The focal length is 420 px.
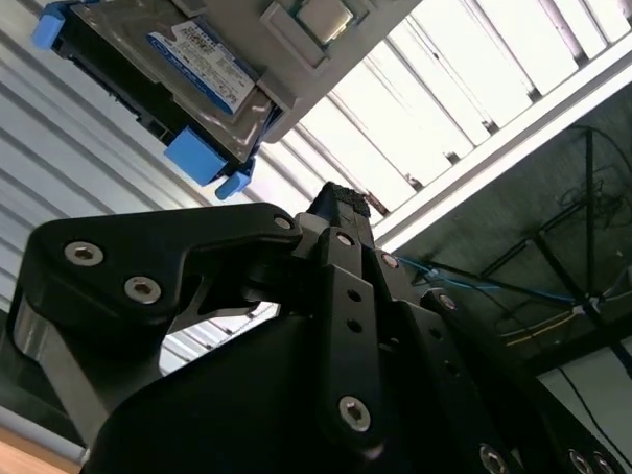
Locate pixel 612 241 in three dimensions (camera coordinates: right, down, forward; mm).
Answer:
(983, 16, 1365)

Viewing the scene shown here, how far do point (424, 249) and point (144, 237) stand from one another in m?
1.389

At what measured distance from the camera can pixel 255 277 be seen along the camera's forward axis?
10.7 cm

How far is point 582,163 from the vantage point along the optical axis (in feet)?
4.010

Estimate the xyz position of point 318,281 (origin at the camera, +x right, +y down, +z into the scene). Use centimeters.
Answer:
(0.0, 1.1, 9.9)

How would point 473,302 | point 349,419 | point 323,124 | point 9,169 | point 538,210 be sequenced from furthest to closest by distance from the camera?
1. point 473,302
2. point 538,210
3. point 9,169
4. point 323,124
5. point 349,419

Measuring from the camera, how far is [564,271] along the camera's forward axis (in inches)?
46.25

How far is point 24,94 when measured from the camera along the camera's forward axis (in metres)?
0.353

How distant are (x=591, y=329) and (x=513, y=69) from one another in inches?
62.75

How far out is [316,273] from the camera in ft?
0.339

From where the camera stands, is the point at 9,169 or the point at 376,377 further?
the point at 9,169

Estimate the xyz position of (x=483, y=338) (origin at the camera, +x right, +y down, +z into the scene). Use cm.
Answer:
(4.3, 2.6, 10.8)

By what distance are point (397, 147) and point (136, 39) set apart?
0.231m

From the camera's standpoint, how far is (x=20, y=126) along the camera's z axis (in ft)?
1.210

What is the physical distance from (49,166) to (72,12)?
261 mm

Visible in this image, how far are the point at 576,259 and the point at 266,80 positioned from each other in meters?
1.437

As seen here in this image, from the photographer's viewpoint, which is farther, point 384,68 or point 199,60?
point 384,68

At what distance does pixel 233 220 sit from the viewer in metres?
0.103

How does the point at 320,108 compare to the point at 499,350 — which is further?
the point at 320,108

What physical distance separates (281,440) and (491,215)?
1394mm

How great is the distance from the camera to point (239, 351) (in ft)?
0.245

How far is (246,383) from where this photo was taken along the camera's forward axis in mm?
69

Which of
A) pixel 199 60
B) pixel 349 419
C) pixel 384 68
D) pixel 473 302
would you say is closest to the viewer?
pixel 349 419
